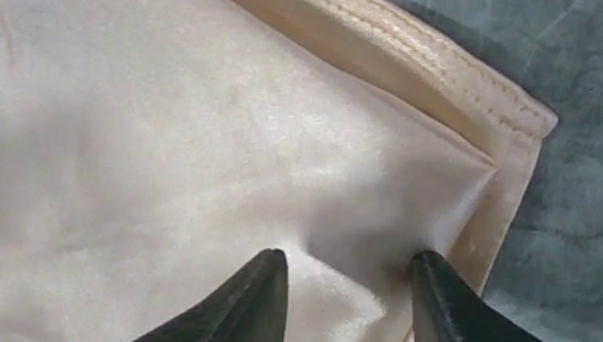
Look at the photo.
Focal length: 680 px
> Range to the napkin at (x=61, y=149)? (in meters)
0.205m
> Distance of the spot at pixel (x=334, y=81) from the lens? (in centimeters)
15.3cm
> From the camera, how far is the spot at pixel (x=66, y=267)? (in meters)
0.219m
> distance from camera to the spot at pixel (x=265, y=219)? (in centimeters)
17.2cm
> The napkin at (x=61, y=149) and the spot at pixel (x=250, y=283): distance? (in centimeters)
10.5cm
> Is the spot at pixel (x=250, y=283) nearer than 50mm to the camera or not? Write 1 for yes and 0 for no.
0
